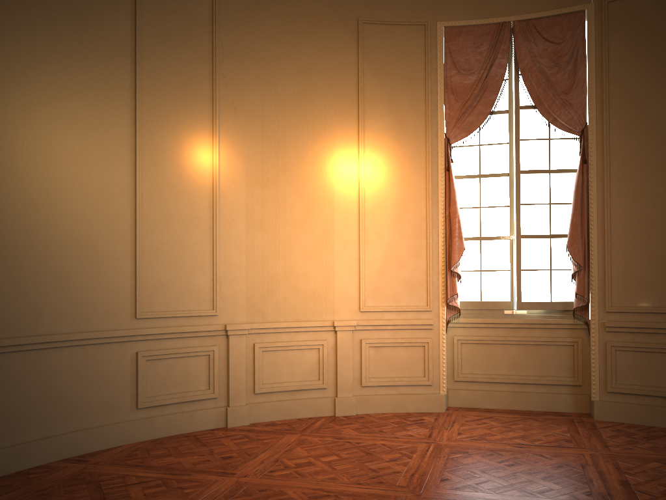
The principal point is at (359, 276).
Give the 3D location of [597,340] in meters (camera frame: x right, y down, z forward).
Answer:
(2.14, 0.57, 5.19)

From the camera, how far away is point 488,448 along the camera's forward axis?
14.1 ft

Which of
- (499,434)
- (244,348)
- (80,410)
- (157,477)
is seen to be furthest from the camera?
(244,348)

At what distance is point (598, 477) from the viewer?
364 cm

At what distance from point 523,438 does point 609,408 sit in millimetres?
1065

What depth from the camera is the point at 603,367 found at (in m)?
5.17

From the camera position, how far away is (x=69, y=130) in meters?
4.20

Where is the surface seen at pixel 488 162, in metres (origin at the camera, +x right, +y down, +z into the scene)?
(1.28, -1.13, 5.73)

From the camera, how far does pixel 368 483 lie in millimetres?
3559

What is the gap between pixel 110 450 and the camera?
14.2 ft

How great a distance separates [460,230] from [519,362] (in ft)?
4.69

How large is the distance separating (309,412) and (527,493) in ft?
8.01

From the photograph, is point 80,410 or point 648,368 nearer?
point 80,410

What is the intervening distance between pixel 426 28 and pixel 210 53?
208cm

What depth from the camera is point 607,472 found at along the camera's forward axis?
373 cm

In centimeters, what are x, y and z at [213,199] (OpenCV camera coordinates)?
(-127, -67, 500)

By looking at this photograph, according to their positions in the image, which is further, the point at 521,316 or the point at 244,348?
the point at 521,316

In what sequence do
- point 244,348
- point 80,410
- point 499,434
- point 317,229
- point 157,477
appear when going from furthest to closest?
point 317,229 → point 244,348 → point 499,434 → point 80,410 → point 157,477

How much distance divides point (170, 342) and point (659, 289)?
4.16 m

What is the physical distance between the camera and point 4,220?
3801mm

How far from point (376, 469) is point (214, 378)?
5.96 feet

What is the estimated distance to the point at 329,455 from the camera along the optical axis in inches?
163

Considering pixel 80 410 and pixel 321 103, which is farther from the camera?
pixel 321 103
